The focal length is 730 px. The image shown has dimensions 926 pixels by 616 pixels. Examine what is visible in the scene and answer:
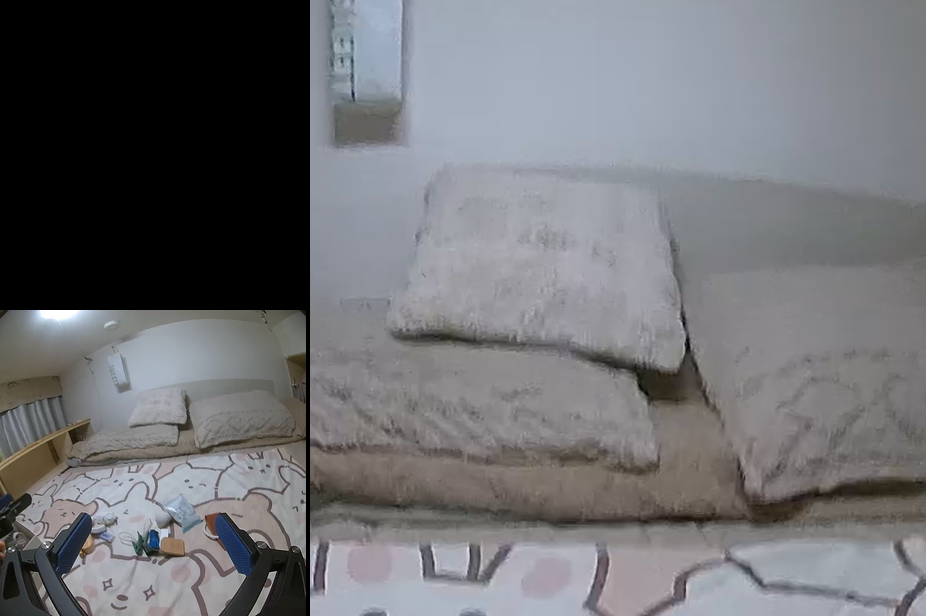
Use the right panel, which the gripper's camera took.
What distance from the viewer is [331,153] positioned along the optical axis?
114.3cm

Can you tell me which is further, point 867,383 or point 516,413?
point 867,383

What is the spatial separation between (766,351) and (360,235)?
2.218 ft

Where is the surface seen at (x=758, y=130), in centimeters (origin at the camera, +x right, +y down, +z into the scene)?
(25.3, -31.7, 124.5)

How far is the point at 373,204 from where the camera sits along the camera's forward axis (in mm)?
1164

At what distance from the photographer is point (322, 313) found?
3.295 ft

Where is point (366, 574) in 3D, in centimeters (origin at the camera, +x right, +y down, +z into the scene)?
(-23.3, 24.7, 61.6)

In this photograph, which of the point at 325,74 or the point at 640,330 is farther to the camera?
the point at 325,74

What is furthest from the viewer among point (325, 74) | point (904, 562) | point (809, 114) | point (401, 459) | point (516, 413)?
point (809, 114)

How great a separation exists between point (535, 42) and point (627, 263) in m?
0.444

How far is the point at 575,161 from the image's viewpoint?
1204 millimetres

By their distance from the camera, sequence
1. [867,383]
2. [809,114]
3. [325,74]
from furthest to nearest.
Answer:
[809,114] → [325,74] → [867,383]

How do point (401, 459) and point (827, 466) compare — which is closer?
point (401, 459)

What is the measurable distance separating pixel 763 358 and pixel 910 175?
0.598 m

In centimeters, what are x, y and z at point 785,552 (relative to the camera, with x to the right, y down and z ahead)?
(17.7, 23.6, 69.7)

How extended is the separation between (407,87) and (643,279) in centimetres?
52.0

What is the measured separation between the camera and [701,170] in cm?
123.7

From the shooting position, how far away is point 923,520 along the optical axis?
818 millimetres

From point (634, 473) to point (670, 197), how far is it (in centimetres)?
56.5

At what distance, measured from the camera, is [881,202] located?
128.8 centimetres

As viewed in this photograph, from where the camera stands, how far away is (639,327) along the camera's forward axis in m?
0.965

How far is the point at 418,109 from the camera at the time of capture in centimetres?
115.7

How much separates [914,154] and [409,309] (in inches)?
38.25
